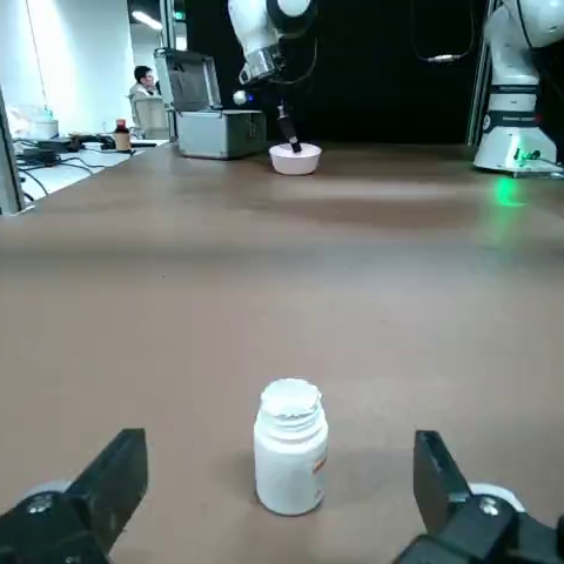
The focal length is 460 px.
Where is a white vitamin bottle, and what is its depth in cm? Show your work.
Location: (290, 429)
Edges: (290, 378), (290, 515)
Apparent size = 515 - 378 = 137 px
Actual size: about 6.2 cm
Distance = focal length * actual size / apparent size = 460 * 6.2 / 137 = 20.8 cm
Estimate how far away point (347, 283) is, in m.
0.46
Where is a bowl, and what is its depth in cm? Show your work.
Location: (288, 163)
Edges: (272, 159), (319, 159)
Apparent size = 319 - 272 = 47 px
Actual size: about 10.9 cm
Distance = focal length * actual size / apparent size = 460 * 10.9 / 47 = 106.7 cm
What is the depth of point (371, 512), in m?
0.21
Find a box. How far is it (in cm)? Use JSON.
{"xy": [213, 132], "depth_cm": 123.8}
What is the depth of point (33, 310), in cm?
39.3
